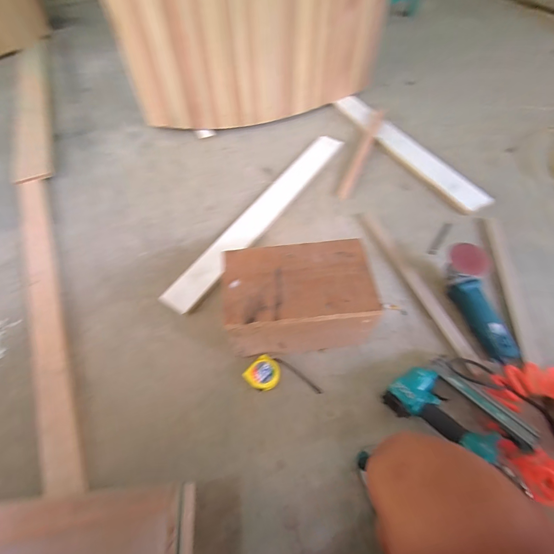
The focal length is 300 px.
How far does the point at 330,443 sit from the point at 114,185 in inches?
42.97

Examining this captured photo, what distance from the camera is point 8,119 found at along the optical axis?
50.83 inches

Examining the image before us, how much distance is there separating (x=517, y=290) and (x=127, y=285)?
1028 mm

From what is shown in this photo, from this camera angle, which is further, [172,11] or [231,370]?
[172,11]

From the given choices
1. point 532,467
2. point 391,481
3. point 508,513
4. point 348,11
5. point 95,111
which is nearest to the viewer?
point 508,513

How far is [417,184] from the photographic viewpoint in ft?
3.503

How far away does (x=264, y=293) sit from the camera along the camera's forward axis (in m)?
0.585

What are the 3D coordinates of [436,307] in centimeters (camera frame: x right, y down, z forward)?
(40.2, 7.7, 75.6)

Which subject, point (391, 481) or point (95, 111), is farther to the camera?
point (95, 111)

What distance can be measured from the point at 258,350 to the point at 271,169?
0.714m

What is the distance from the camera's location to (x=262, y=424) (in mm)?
640

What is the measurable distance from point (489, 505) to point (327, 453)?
47.0 cm

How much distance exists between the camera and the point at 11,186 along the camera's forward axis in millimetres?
1085

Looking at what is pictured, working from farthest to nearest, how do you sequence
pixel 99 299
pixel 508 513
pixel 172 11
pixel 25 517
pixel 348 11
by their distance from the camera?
1. pixel 348 11
2. pixel 172 11
3. pixel 99 299
4. pixel 25 517
5. pixel 508 513

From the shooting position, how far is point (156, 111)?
1.192 meters

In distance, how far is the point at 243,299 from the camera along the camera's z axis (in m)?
0.577

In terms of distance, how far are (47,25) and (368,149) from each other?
219.0 cm

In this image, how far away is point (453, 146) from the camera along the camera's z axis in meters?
1.335

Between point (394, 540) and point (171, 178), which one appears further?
point (171, 178)

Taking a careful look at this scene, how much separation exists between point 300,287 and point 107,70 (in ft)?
5.574

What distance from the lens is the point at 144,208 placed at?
40.25 inches

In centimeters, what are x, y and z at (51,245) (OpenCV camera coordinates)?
(-69.2, -9.8, 92.2)

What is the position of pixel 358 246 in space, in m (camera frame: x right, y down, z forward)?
(0.173, -0.064, 0.636)
